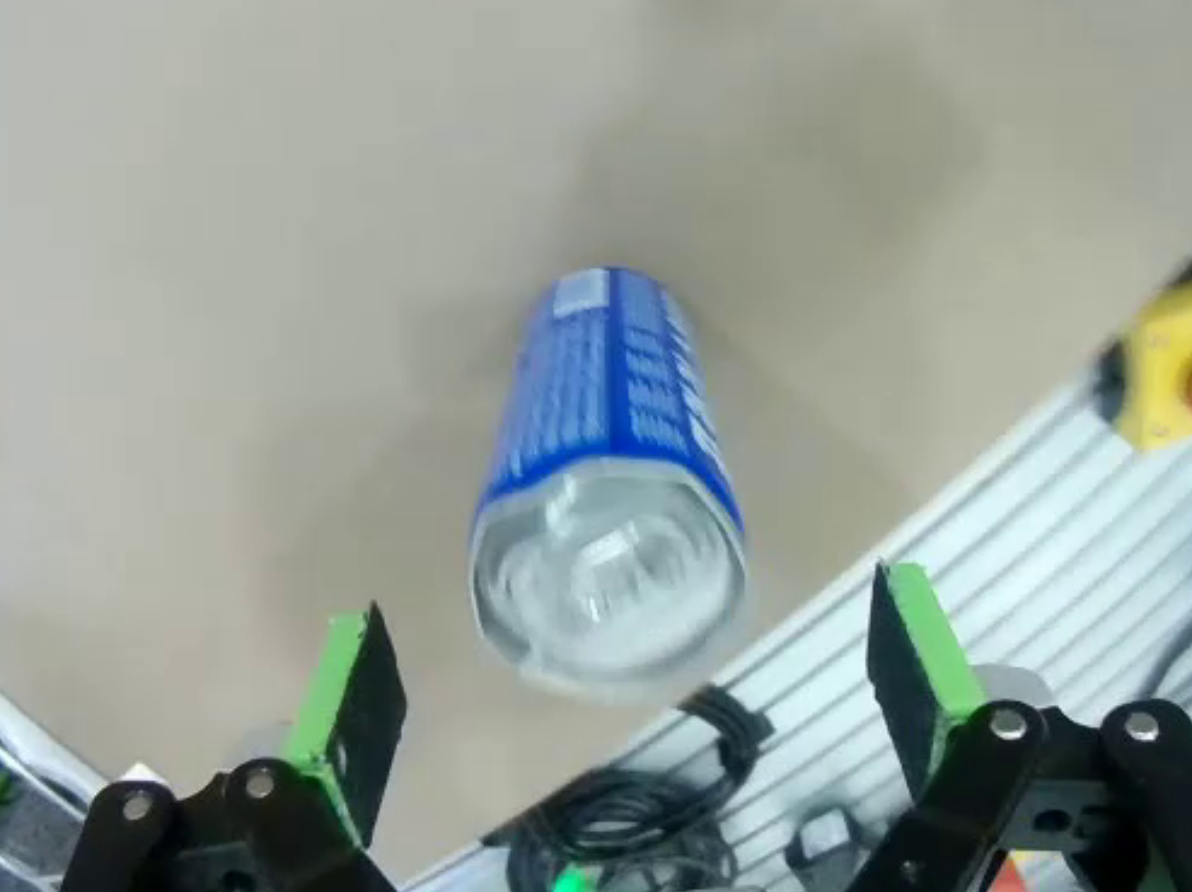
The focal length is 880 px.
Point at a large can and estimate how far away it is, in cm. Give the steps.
Pixel: (608, 537)
Edge pixels: (485, 489), (727, 474)
Span in pixels = sqrt((727 - 485)^2 + (489 - 474)^2) = 242 px
Actual span ≈ 4.2 cm
Distance from the camera = focal length * actual span / span in pixels = 880 * 4.2 / 242 = 15.3 cm
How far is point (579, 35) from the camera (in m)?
0.241
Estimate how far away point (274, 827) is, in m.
0.086
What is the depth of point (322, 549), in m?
0.298
